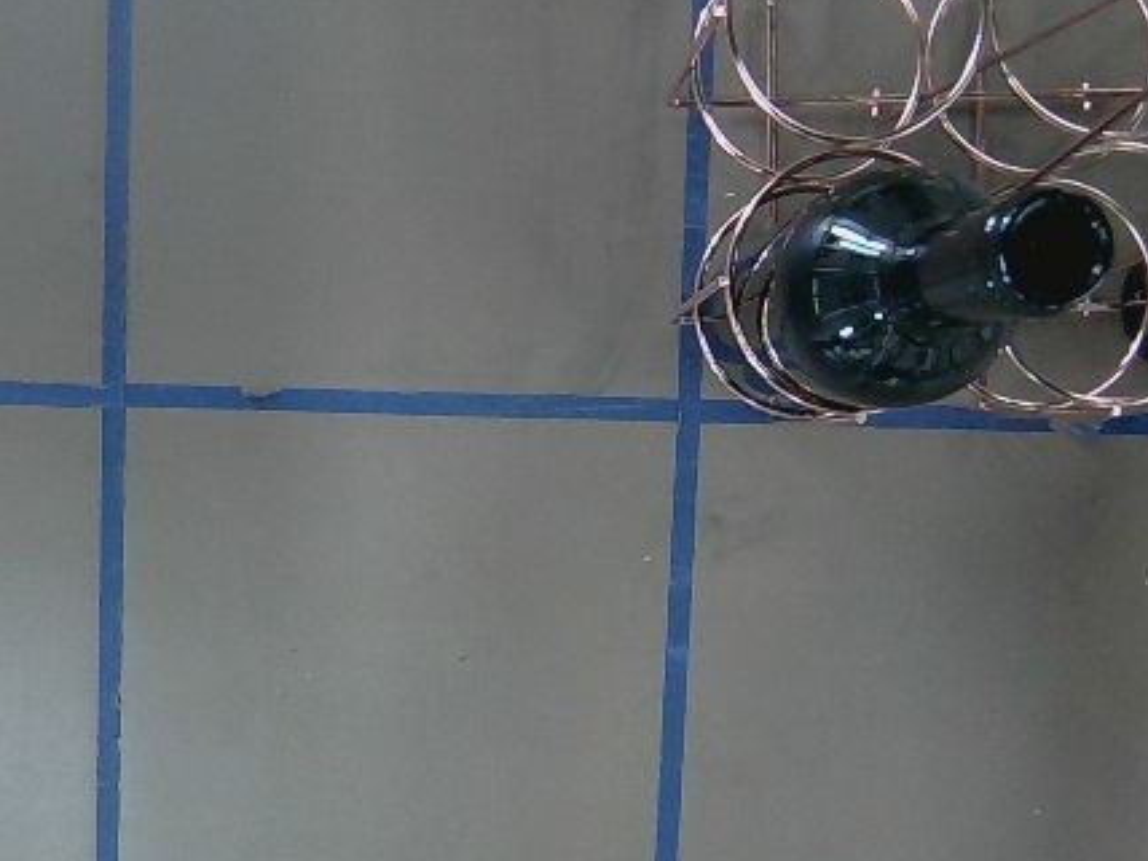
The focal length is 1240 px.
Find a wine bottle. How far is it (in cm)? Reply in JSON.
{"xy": [894, 288], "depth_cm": 34.2}
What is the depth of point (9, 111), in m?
0.517
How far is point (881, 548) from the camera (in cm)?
53.0
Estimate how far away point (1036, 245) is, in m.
0.271
